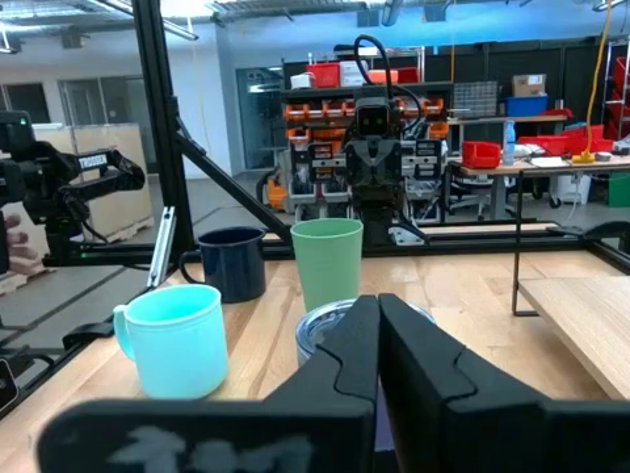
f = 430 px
**Question:** If you cut the photo in half but wanted to keep the cyan mug at (169, 322), which half would you throw away, left or right?
**Answer:** right

**Question:** If someone denied that the black mug at (240, 262) is farther from the camera than the cyan mug at (169, 322), would they be wrong or right?
**Answer:** wrong

**Question:** Putting the green cup and the cyan mug at (169, 322) in a lunchbox without changing their sideways order in the image, on which side does the green cup end up: right or left?
**Answer:** right

**Question:** First claim: the cyan mug at (169, 322) is closer to the camera than the black mug at (240, 262). Second claim: the black mug at (240, 262) is closer to the camera than the cyan mug at (169, 322). Which should be rejected, the second claim or the first claim?
**Answer:** the second claim

